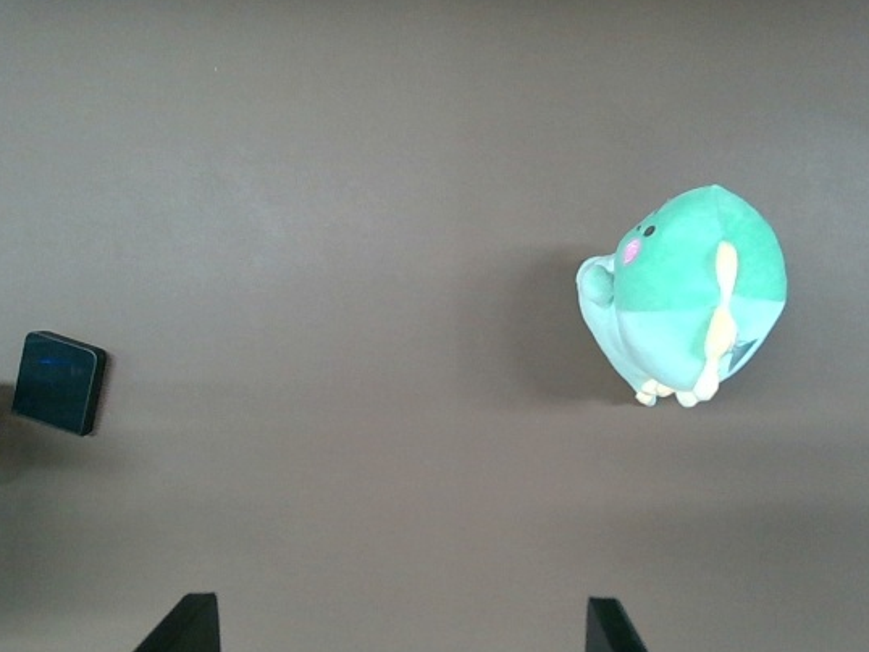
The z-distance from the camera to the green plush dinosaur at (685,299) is 15 in.
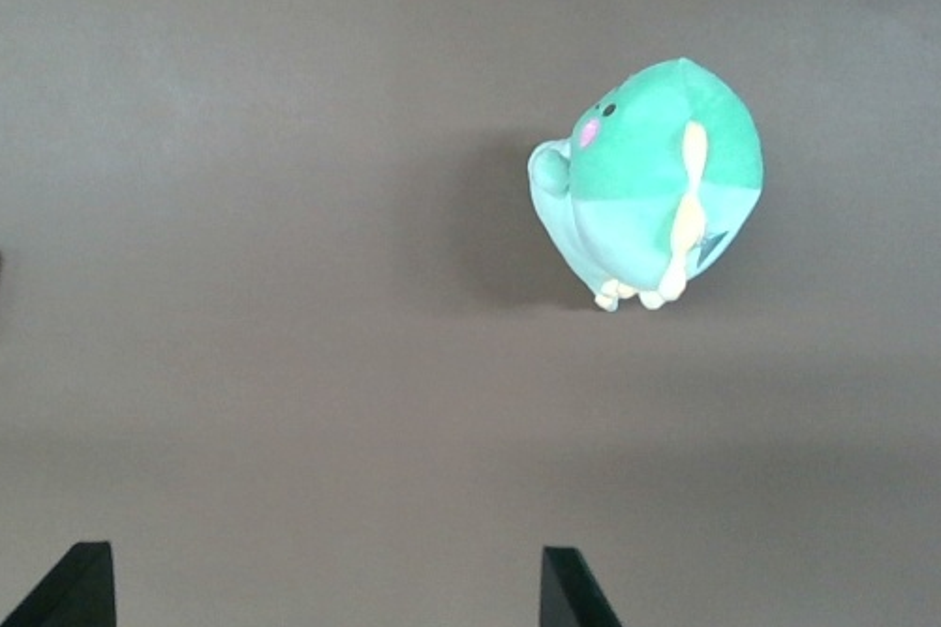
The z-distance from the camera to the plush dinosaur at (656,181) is 15 in.
